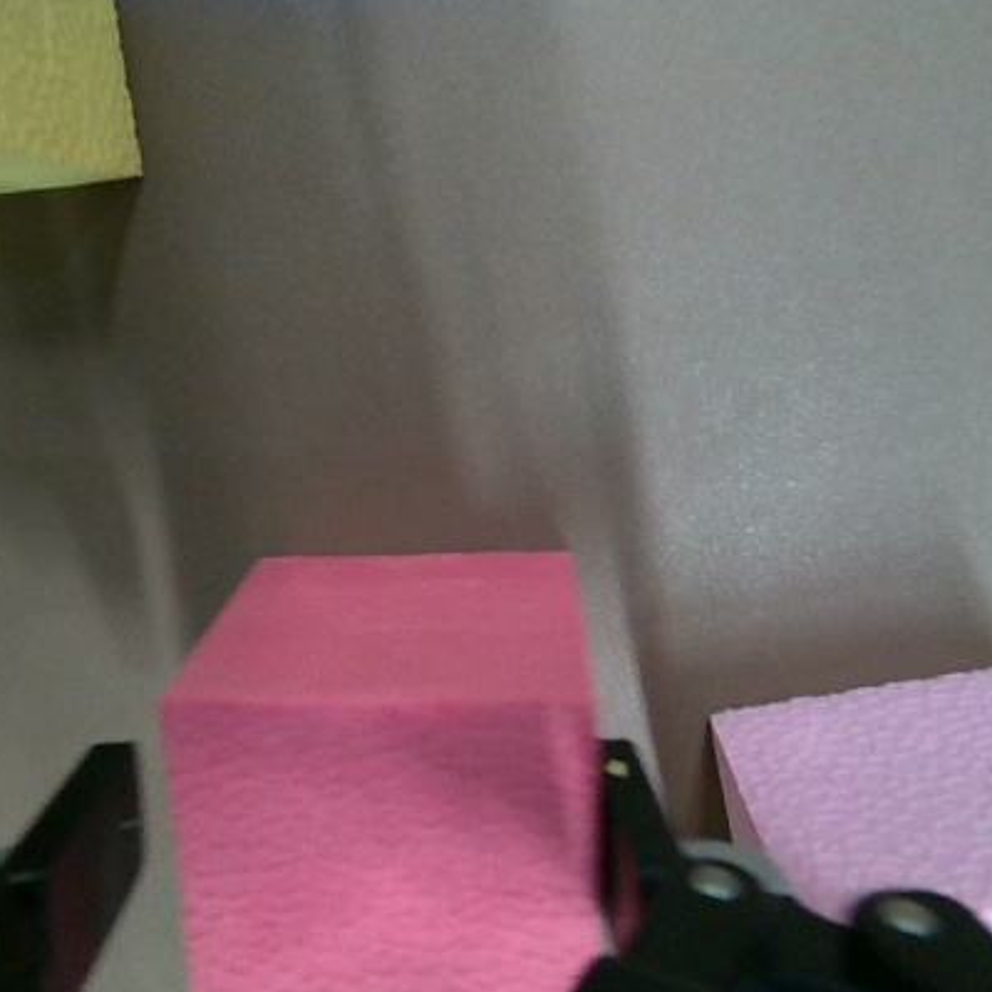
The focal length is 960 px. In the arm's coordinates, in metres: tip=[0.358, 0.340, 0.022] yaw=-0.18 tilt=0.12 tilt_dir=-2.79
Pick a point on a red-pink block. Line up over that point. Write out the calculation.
Red-pink block: pixel (380, 740)
Where the gripper would land: (364, 769)
Error right in the picture ≈ 0.008 m
Error up in the picture ≈ 0.024 m
Picture right, in the arm's axes = (cos(yaw), sin(yaw)) = (cos(-0.18), sin(-0.18)) = (0.984, -0.179)
Picture up, in the arm's axes = (-sin(yaw), cos(yaw)) = (0.179, 0.984)
Move = error right × picture right + error up × picture up = 0.008 × (0.984, -0.179) + 0.024 × (0.179, 0.984) = (0.012, 0.022) m
Goal = tip + move = (0.358, 0.340) + (0.012, 0.022) = (0.370, 0.362) m
Distance to move = √(0.012² + 0.022²) = 0.025 m
Lined up to begin with (within 0.02 m)? 0.025 ≥ 0.02, so no
